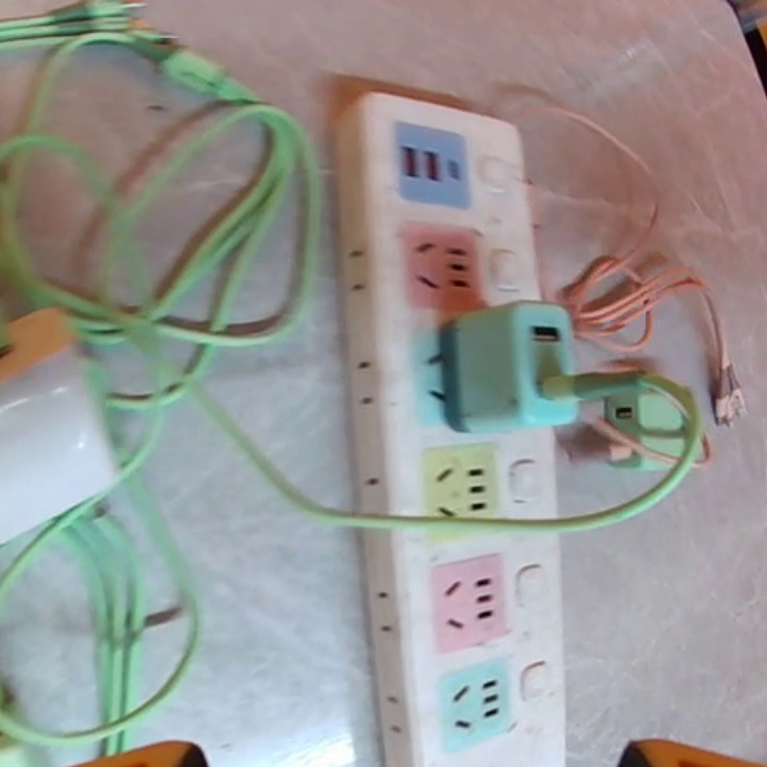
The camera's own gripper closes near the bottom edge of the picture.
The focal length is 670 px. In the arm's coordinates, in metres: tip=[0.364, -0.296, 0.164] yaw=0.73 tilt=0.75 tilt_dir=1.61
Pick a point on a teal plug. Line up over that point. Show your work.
Teal plug: pixel (506, 366)
Going straight down, the gripper lands at: (182, 601)
Error right in the picture ≈ 0.085 m
Error up in the picture ≈ 0.080 m
Picture right, in the arm's axes = (cos(yaw), sin(yaw)) = (cos(0.73), sin(0.73)) = (0.745, 0.667)
Picture up, in the arm's axes = (-sin(yaw), cos(yaw)) = (-0.667, 0.745)
Move = error right × picture right + error up × picture up = 0.085 × (0.745, 0.667) + 0.080 × (-0.667, 0.745) = (0.010, 0.116) m
Goal = tip + move = (0.364, -0.296) + (0.010, 0.116) = (0.374, -0.180) m
Distance to move = √(0.010² + 0.116²) = 0.116 m
Already lined up (within 0.02 m)? 0.116 ≥ 0.02, so no
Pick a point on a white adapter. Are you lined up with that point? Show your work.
White adapter: pixel (16, 429)
Going straight down, the gripper lands at: (182, 601)
Error right in the picture ≈ -0.059 m
Error up in the picture ≈ 0.054 m
Picture right, in the arm's axes = (cos(yaw), sin(yaw)) = (cos(0.73), sin(0.73)) = (0.745, 0.667)
Picture up, in the arm's axes = (-sin(yaw), cos(yaw)) = (-0.667, 0.745)
Move = error right × picture right + error up × picture up = -0.059 × (0.745, 0.667) + 0.054 × (-0.667, 0.745) = (-0.080, 0.001) m
Goal = tip + move = (0.364, -0.296) + (-0.080, 0.001) = (0.284, -0.295) m
Distance to move = √((-0.080)² + 0.001²) = 0.080 m
Lined up (within 0.02 m)? 0.080 ≥ 0.02, so no
